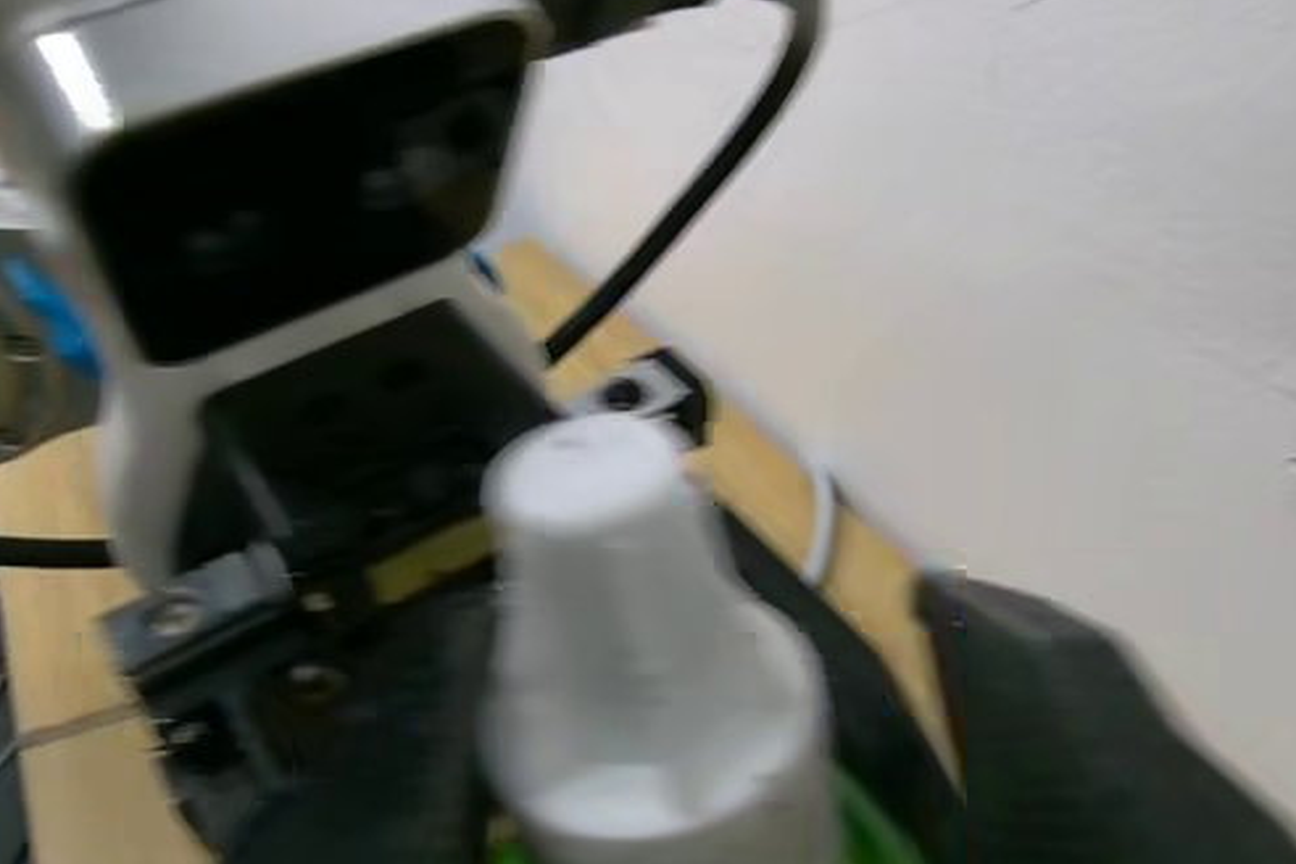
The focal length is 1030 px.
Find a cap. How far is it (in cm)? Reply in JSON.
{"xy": [630, 662], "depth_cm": 7.3}
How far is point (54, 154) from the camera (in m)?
0.079
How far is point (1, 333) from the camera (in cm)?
17.3
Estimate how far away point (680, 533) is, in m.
0.071
